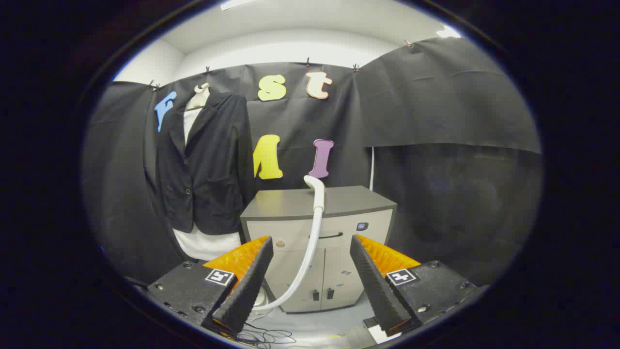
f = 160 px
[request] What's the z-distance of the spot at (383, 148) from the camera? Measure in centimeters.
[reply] 94.2 centimetres.
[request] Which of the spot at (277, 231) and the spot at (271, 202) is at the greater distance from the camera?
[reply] Looks like the spot at (271, 202).
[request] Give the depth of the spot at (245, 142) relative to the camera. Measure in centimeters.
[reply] That's 51.8 centimetres.
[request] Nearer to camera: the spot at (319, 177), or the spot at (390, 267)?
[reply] Going with the spot at (390, 267).
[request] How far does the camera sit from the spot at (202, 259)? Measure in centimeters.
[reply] The depth is 45.7 centimetres.
